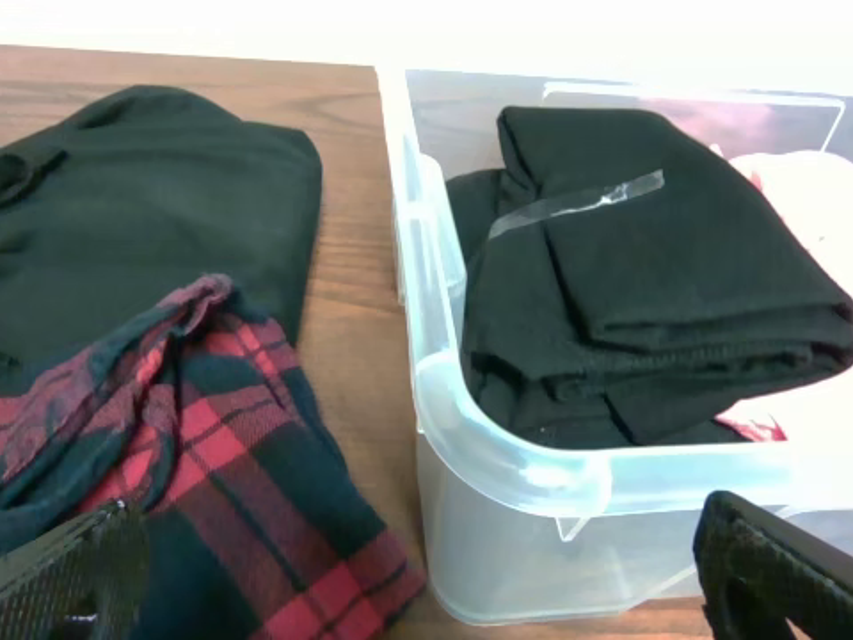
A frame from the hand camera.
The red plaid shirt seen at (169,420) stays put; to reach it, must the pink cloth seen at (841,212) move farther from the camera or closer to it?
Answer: closer
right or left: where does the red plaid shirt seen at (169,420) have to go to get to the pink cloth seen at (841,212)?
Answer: right
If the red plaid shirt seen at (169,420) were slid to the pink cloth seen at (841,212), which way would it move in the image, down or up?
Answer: up
